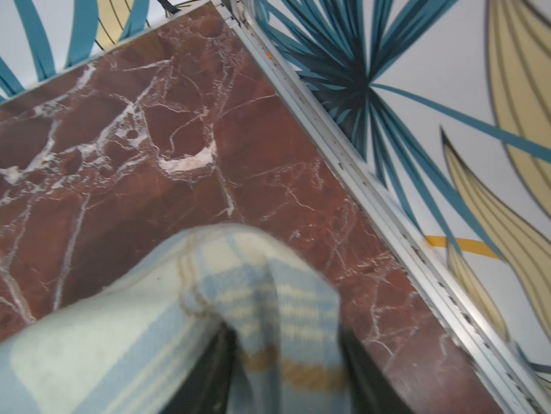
The camera sees the metal frame rail at (370,187) at a depth of 299 millimetres.
Looking at the spot at (304,81) and the spot at (382,239), the one further back is the spot at (304,81).
The z-distance from the camera to the spot at (75,230) is 252 millimetres.
Of the spot at (371,282) and the spot at (170,181), the one with the larger depth is the spot at (170,181).
The distance of the spot at (429,209) from the metal frame rail at (370,187) is about 74 millimetres.
